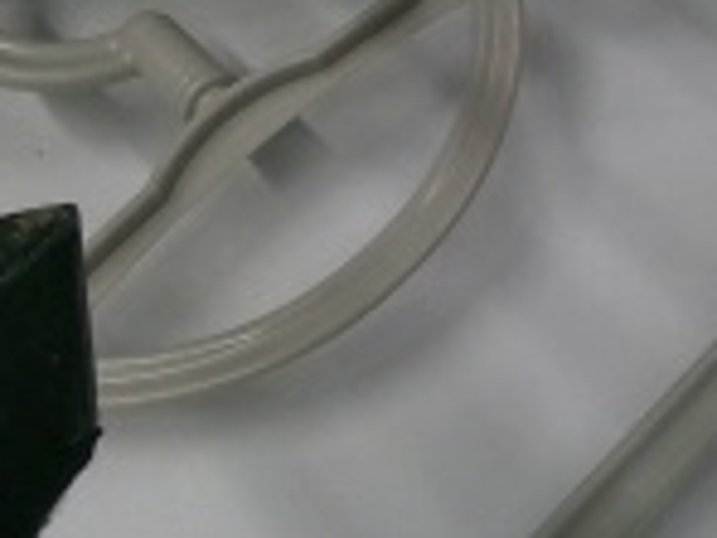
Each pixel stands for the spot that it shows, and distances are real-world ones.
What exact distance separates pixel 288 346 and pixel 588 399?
52mm

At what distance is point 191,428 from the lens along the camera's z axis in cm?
19.4

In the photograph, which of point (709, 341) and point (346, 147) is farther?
point (346, 147)

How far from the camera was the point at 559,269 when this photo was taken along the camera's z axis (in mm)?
194

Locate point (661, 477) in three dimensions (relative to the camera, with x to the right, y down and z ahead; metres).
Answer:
(0.046, 0.031, 0.158)

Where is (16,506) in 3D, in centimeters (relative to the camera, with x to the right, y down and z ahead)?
(-2.5, 1.7, 8.5)

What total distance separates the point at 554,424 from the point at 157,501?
0.07 m

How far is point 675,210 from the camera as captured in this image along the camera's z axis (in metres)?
0.19

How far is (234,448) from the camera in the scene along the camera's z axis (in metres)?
0.19

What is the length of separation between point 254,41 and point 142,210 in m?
0.06

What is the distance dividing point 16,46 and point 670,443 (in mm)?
147

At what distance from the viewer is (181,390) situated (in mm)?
181

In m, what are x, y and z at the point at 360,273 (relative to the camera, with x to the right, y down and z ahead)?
(0.001, 0.001, 0.180)

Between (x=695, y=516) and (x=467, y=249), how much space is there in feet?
0.21

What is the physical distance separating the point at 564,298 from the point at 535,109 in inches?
1.70

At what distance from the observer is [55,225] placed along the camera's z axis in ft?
0.29

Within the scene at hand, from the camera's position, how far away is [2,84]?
216mm

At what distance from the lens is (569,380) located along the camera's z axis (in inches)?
7.22

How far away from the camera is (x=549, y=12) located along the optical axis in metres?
0.22

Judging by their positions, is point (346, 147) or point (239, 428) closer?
point (239, 428)
